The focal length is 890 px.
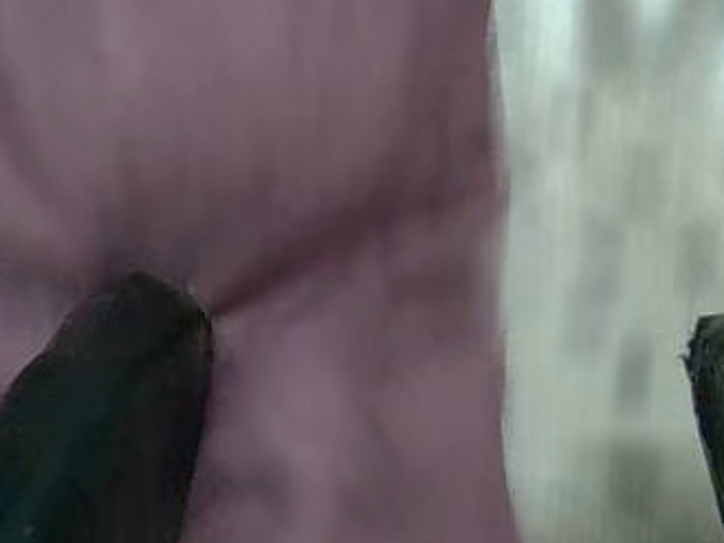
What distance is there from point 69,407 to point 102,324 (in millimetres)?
13

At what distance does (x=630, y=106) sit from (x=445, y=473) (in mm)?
82

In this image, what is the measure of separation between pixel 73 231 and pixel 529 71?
0.283ft

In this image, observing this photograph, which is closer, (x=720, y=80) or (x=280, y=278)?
(x=280, y=278)

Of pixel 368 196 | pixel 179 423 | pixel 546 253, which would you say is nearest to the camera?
pixel 179 423

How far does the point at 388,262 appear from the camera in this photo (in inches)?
4.32

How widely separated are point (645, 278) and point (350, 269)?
2.16 inches

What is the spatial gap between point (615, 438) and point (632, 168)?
50 mm

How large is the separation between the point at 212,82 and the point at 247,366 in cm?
3.1

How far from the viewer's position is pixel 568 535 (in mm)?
108

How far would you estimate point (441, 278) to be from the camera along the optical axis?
0.115 m

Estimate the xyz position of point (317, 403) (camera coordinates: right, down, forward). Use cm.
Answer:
(-0.5, 1.5, 10.0)

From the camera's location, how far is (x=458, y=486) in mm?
103

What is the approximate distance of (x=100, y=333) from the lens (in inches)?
3.18

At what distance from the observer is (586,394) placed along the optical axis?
0.122 m

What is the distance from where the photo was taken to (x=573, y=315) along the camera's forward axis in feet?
0.425

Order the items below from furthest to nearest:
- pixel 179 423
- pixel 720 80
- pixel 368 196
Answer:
pixel 720 80, pixel 368 196, pixel 179 423

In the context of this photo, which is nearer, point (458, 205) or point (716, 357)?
point (716, 357)

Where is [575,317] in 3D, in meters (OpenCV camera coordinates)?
(0.031, 0.007, 0.129)

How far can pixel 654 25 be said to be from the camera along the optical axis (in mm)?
166

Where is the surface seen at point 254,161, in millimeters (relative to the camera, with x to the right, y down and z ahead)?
(-12, -12, 99)

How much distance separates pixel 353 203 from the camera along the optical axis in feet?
0.349

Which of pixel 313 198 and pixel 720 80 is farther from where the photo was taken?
pixel 720 80
